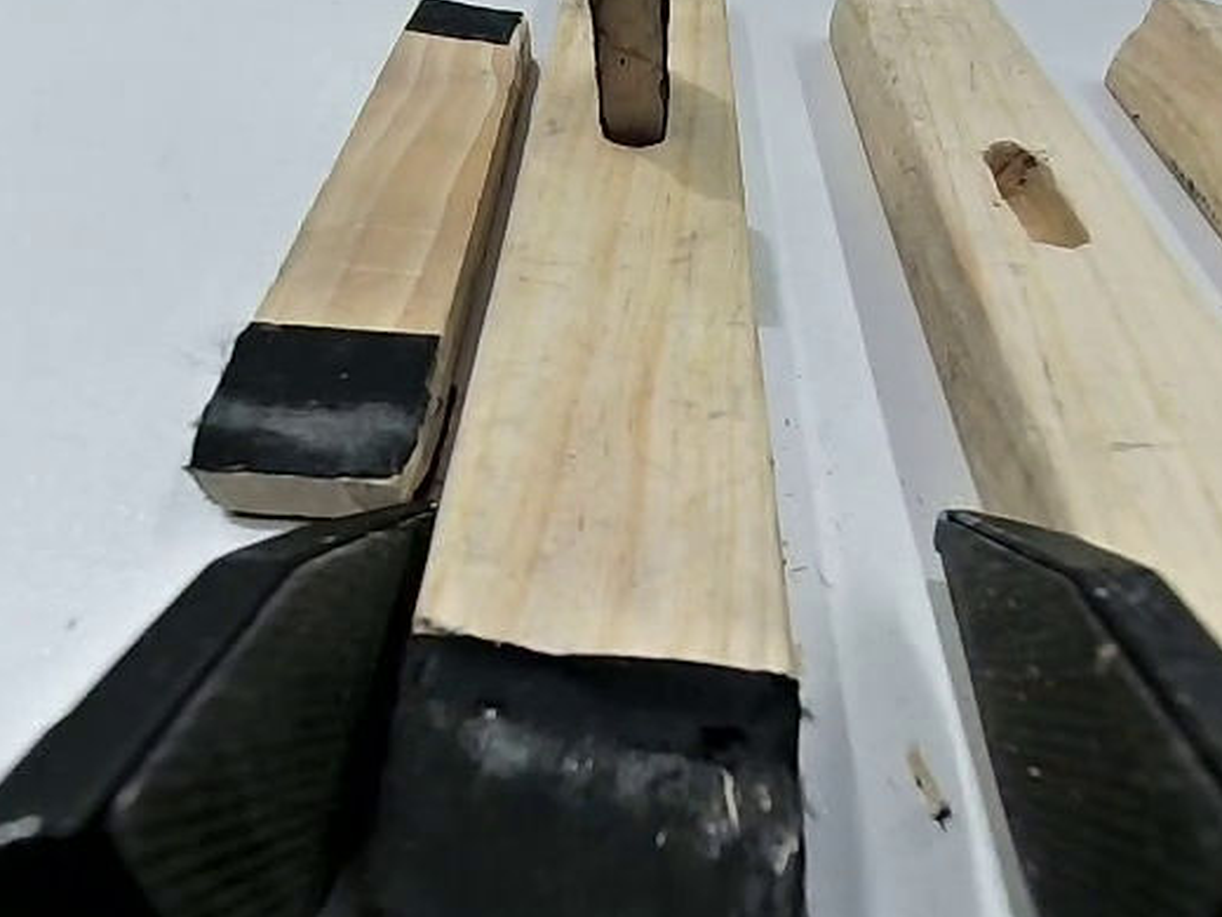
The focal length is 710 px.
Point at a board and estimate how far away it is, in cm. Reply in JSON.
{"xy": [323, 419], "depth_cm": 9.6}
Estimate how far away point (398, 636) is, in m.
0.081
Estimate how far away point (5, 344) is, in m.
0.110
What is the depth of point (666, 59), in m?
0.119
